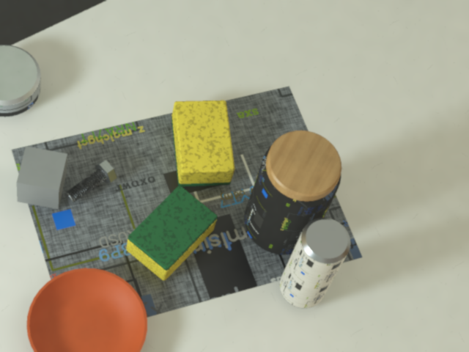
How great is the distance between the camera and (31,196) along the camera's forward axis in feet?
4.330

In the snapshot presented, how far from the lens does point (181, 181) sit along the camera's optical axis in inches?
53.73

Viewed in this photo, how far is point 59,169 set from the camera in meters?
1.311

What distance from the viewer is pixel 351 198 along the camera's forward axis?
4.606 ft

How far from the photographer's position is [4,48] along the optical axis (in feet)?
4.562

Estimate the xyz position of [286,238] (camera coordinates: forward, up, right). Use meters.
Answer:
(1.309, -0.070, 0.059)

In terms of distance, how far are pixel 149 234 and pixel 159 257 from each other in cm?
2.9

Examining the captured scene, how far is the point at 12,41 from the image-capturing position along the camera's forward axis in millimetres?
1920

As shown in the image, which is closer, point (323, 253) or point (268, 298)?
point (323, 253)

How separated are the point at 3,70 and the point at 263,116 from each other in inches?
12.58

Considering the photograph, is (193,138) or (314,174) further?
(193,138)

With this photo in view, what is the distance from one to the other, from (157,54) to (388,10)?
32.1 centimetres

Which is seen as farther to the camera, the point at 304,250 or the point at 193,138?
the point at 193,138

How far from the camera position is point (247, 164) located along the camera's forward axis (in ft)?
4.608

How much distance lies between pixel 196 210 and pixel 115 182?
110mm

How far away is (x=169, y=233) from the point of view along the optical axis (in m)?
1.307

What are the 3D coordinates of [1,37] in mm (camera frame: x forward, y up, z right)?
(1889, 225, -378)
